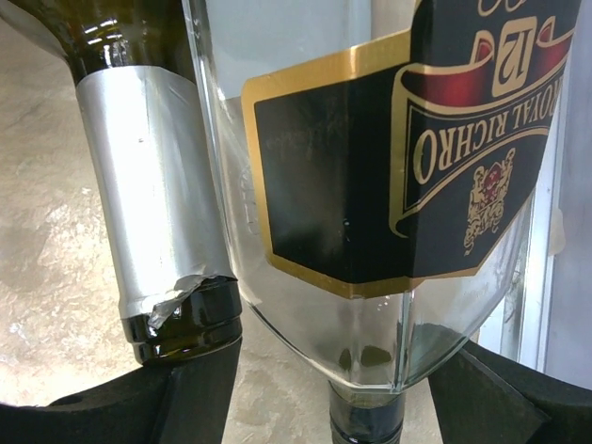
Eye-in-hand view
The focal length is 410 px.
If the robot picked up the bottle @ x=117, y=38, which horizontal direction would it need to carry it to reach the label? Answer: Right
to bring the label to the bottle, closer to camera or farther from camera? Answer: Farther
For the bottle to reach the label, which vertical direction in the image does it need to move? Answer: Down
